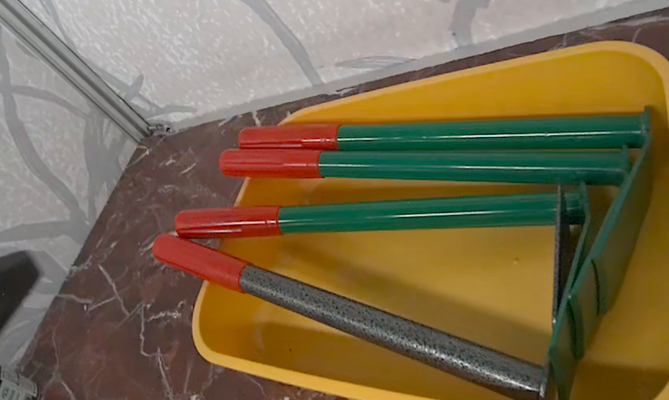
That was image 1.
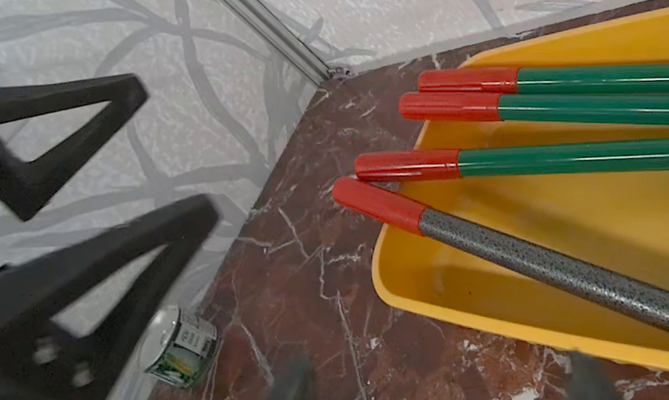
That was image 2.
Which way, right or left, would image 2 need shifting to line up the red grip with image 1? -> Left
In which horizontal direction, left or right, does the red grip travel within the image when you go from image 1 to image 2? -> Right
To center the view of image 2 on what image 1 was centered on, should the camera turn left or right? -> Right
